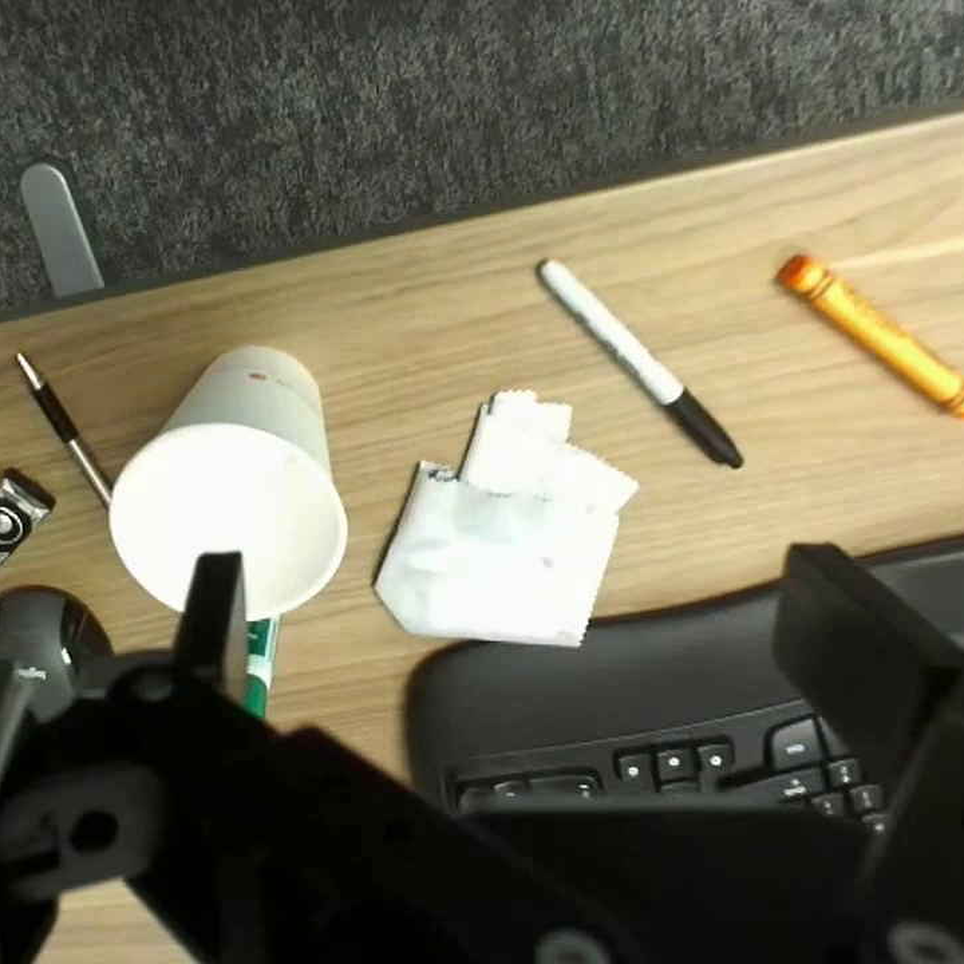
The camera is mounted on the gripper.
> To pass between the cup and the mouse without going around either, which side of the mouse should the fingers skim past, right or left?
Right
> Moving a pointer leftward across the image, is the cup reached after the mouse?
No
